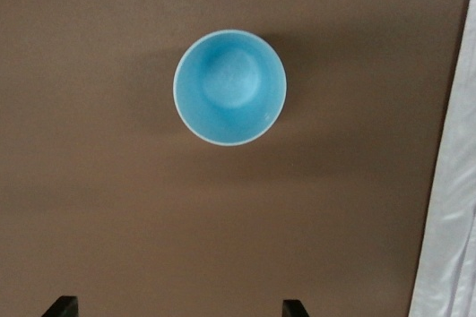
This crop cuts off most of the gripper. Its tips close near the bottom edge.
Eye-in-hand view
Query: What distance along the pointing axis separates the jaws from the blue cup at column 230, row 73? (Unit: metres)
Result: Roughly 0.16 metres
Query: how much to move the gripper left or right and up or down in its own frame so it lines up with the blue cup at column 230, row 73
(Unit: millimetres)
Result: Right by 35 millimetres, up by 148 millimetres
